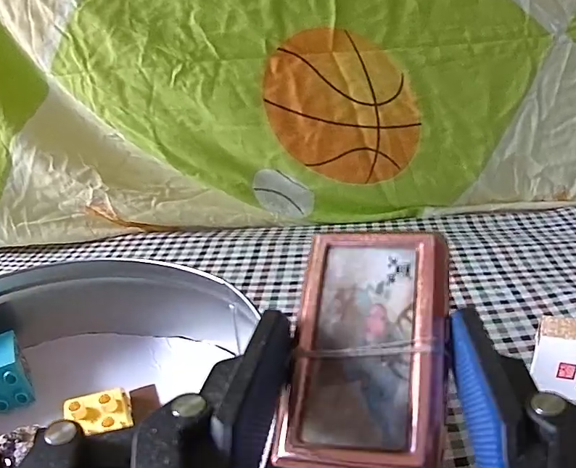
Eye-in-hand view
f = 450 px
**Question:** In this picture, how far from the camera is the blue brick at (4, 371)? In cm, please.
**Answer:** 22.2 cm

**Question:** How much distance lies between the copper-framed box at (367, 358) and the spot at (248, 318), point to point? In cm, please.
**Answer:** 12.7 cm

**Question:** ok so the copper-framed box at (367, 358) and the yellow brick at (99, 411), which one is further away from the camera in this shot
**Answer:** The yellow brick

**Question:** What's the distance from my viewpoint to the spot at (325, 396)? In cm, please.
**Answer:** 10.9 cm

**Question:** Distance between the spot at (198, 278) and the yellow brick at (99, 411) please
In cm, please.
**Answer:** 10.1 cm

